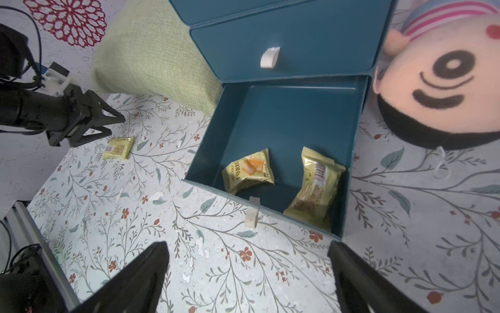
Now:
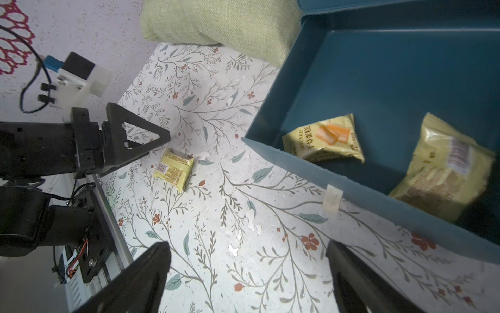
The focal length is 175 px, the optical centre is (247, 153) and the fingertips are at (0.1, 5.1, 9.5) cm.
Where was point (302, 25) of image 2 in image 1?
[224, 88]
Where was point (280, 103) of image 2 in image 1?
[215, 145]
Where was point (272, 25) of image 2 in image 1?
[201, 89]
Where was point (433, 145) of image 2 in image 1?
[308, 168]
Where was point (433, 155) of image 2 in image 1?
[310, 174]
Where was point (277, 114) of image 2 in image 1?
[215, 153]
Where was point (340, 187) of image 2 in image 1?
[255, 207]
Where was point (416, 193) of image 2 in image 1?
[300, 203]
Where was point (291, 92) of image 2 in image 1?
[224, 135]
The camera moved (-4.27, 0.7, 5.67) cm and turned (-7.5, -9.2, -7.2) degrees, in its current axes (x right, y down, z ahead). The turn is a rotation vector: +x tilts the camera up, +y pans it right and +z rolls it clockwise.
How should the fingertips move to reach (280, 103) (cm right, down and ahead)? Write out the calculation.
Match in image 1: (215, 145)
Lens distortion: small
With the camera's turn undone = (215, 145) rotated by (7.5, 9.2, 7.2) degrees = (246, 120)
Shift in x = 246 − 280 = -34 px
Pixels from centre = 246 − 247 = -1 px
Depth = (focal length × move right − pixels from centre × move ahead) ÷ shift = (175 × (-4.27) − (-1) × 5.67) ÷ (-34) = (-747.25 − (-5.67)) ÷ (-34) = -741.58 ÷ (-34) = 21.8 cm
Right of the camera ≈ 4.1 cm
Down from the camera ≈ -5.7 cm
From the fingertips = (right, down, depth) − fingertips = (4.1, -5.7, 21.8) − (0.1, 5.1, 9.5) = (4.0, -10.8, 12.3) cm
Would closing now pinch that exact spot? no
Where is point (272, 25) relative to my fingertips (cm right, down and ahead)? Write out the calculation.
Match in image 1: (201, 89)
Lens distortion: small, but non-square pixels can throw off triangulation
Estimated depth ≈ 20.1 cm
Right of the camera ≈ 2.8 cm
Down from the camera ≈ -13.7 cm
From the fingertips = (right, down, depth) − fingertips = (2.8, -13.7, 20.1) − (0.1, 5.1, 9.5) = (2.7, -18.8, 10.6) cm
Would closing now pinch that exact spot? no
